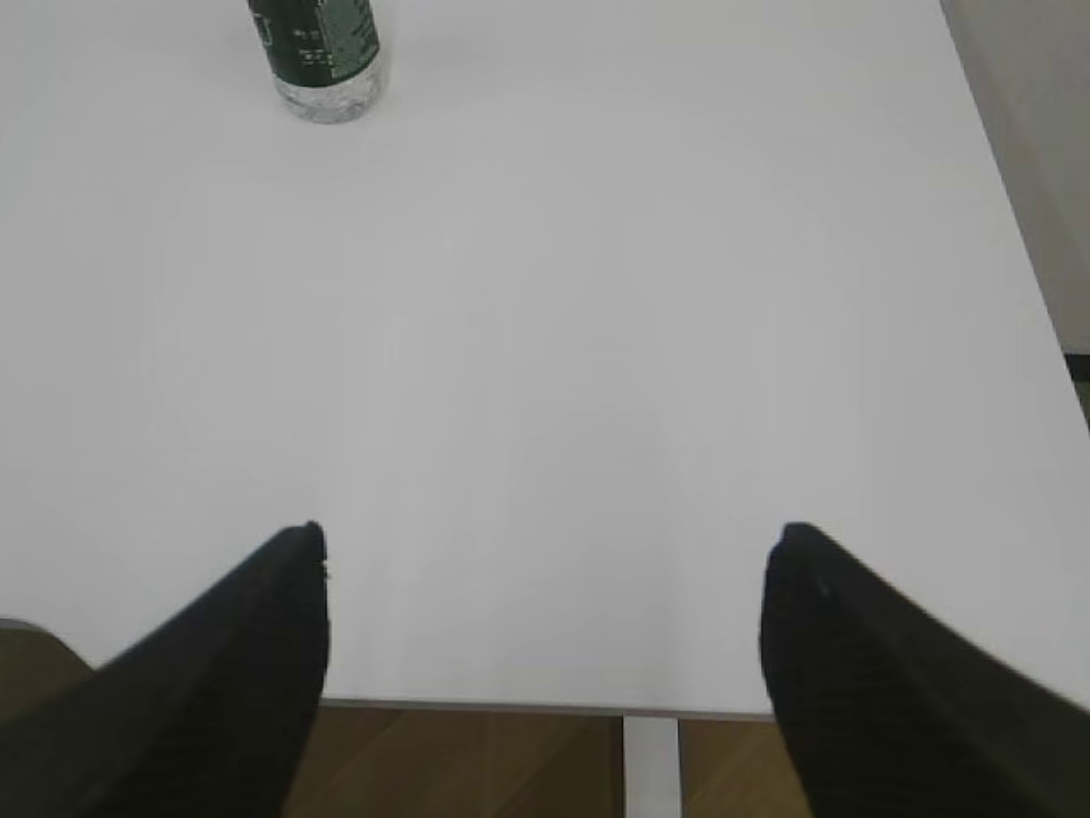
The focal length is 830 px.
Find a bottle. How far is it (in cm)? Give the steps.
Pixel: (315, 51)
Opposite edges: (270, 66), (380, 44)
Span in pixels = √((380 − 270)² + (66 − 44)²) = 112 px
Real span ≈ 5.6 cm
Distance = focal length × real span ÷ span in pixels = 830 × 5.6 ÷ 112 = 41.5 cm
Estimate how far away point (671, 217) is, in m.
0.434
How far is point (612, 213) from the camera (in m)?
0.433
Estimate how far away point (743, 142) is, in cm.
46.5
